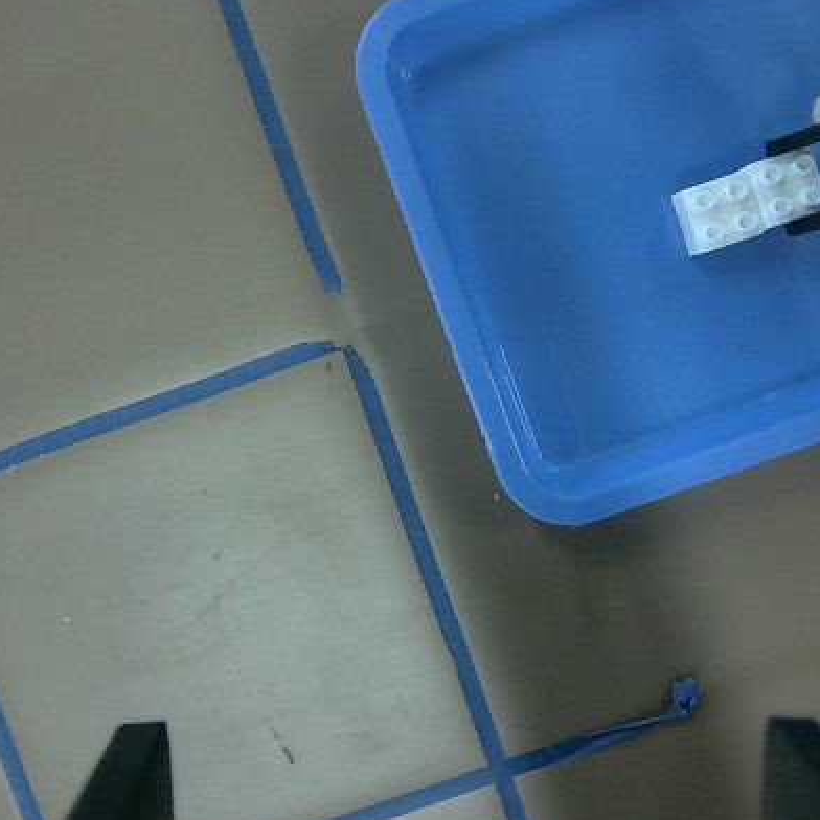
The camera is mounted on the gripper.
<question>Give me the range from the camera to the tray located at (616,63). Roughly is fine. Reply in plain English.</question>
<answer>The tray sits about 48 centimetres away.</answer>
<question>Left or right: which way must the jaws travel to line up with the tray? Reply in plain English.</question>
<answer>That's right.</answer>
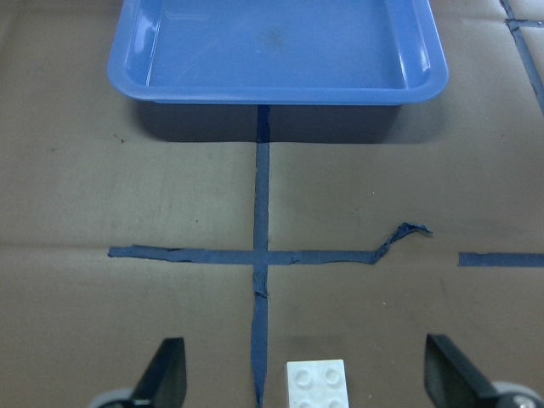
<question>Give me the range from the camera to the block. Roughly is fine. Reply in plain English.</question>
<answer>The block sits about 22 centimetres away.</answer>
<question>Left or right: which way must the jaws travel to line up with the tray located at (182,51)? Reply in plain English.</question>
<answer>That's left.</answer>
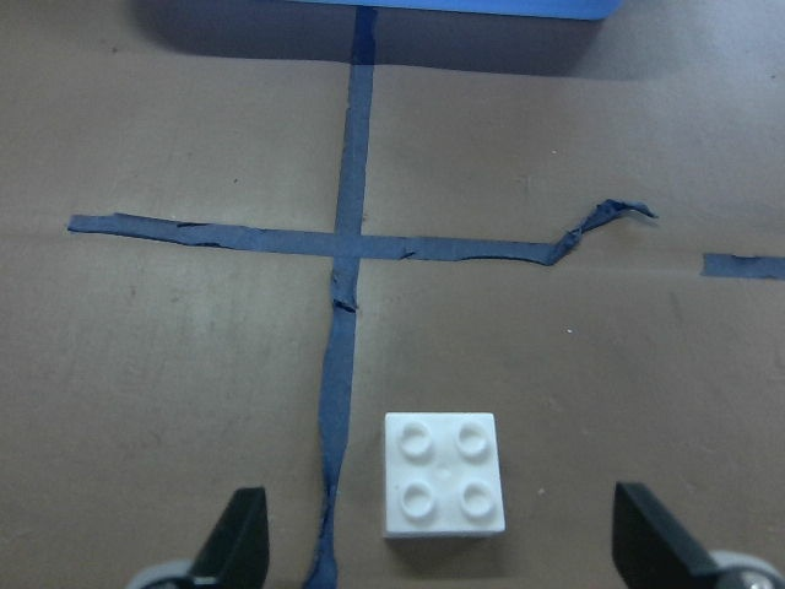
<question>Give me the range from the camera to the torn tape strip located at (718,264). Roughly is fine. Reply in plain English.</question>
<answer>The torn tape strip located at (718,264) sits about 22 centimetres away.</answer>
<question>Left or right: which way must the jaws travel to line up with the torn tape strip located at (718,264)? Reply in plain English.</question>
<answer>That's right.</answer>
